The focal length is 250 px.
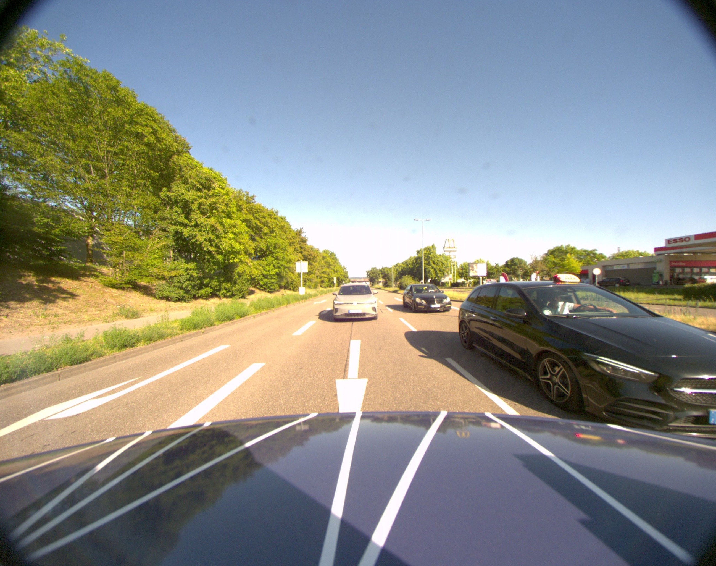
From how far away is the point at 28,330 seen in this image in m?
7.72

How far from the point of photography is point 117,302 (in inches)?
472

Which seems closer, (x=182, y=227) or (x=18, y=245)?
(x=18, y=245)

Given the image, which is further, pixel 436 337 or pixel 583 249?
pixel 583 249

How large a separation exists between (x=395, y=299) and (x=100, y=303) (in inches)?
793

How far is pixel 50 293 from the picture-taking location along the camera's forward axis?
1019 centimetres

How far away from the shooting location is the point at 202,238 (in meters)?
13.6

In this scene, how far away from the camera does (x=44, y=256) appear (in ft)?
36.2

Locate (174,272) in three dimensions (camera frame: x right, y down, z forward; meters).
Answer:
(-10.50, -0.78, 14.30)

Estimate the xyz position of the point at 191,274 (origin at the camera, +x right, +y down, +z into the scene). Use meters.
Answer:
(-9.75, -0.68, 14.56)

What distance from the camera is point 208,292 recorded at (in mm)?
16892

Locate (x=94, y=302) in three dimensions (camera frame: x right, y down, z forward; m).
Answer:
(-11.72, 0.72, 11.11)

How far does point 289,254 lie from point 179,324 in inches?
881

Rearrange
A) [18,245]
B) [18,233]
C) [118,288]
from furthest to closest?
1. [118,288]
2. [18,245]
3. [18,233]

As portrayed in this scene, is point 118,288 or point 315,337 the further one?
point 118,288

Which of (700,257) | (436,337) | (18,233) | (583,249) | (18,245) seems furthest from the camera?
(583,249)

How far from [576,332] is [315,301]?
24.0 meters

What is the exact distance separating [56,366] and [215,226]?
11.4 meters

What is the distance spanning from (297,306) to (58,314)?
12.9 m

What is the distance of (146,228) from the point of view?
1668 centimetres

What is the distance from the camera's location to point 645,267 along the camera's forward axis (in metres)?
36.7

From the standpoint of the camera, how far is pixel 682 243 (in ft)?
88.9

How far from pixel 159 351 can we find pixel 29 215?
8.48 metres
